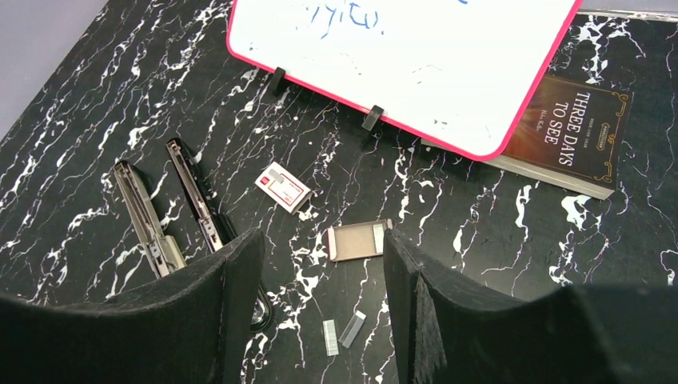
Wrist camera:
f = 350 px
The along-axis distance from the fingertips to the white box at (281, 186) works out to 21.1 centimetres.
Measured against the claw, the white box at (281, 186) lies left.
